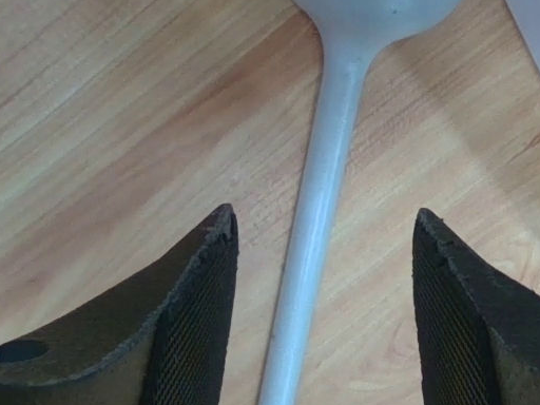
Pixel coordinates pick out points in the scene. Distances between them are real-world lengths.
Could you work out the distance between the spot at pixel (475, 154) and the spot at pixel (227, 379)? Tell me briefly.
Best guess: 0.099 m.
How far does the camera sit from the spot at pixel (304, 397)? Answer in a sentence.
The camera is 0.219 m from the spot at pixel (304, 397).
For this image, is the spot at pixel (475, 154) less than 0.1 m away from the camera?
no
